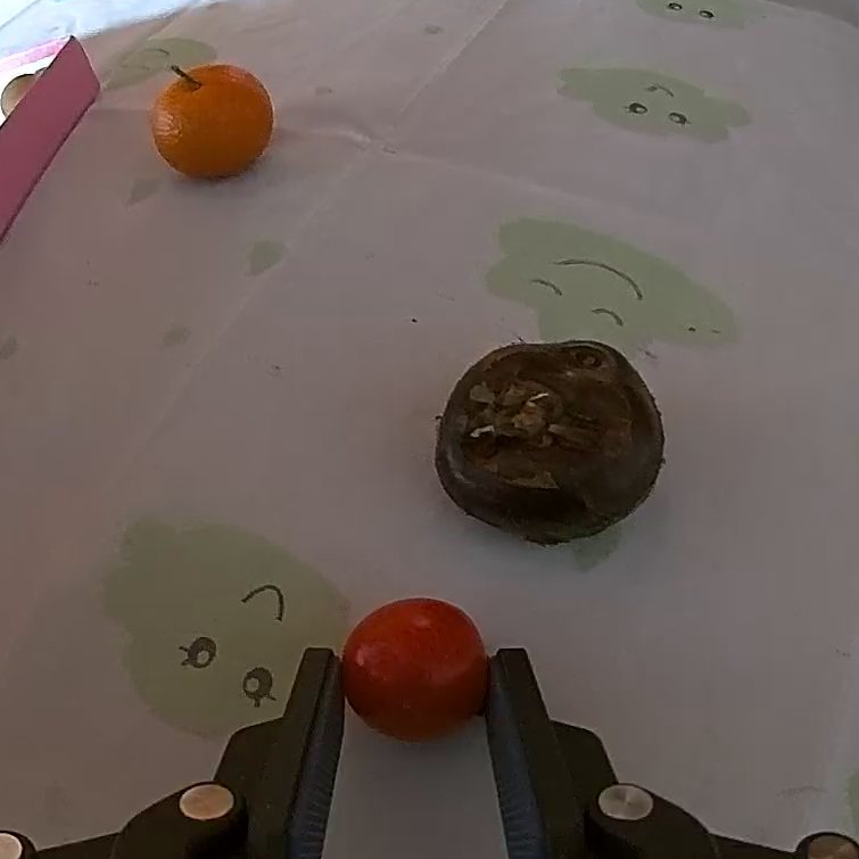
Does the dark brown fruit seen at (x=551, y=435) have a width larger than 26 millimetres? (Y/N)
Y.
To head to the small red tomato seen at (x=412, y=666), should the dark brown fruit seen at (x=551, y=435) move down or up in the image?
Down.
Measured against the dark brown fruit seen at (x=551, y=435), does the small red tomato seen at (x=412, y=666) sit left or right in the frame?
Left.
